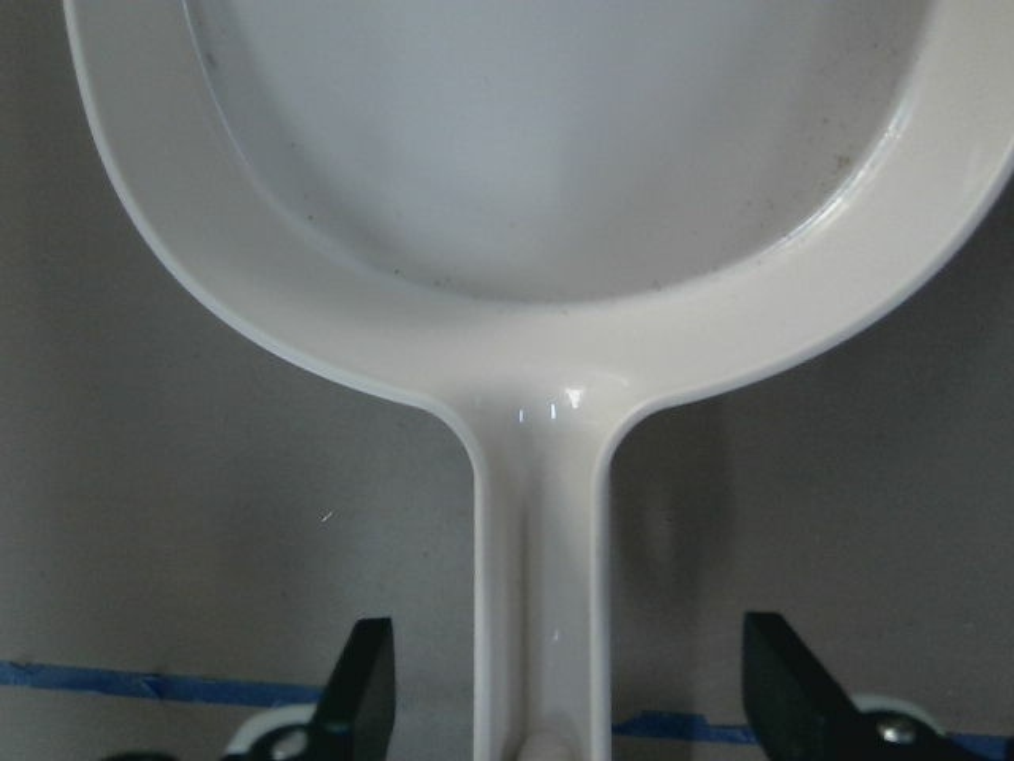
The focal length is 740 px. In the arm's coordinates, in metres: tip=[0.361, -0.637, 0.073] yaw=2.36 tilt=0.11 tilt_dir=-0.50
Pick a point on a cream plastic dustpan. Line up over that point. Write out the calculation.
Cream plastic dustpan: at (523, 159)
Where the gripper would land: (569, 571)
Error right in the image: about -0.012 m
Error up in the image: about 0.112 m
Image right, in the arm's axes = (cos(yaw), sin(yaw)) = (cos(2.36), sin(2.36)) = (-0.710, 0.704)
Image up, in the arm's axes = (-sin(yaw), cos(yaw)) = (-0.704, -0.710)
Move = error right * image right + error up * image up = -0.012 * (-0.710, 0.704) + 0.112 * (-0.704, -0.710) = (-0.070, -0.088) m
New position = tip + move = (0.361, -0.637) + (-0.070, -0.088) = (0.291, -0.725) m
Length of the move = sqrt((-0.070)^2 + (-0.088)^2) = 0.112 m
Lined up before moving (within 0.02 m)? 0.112 >= 0.02, so no
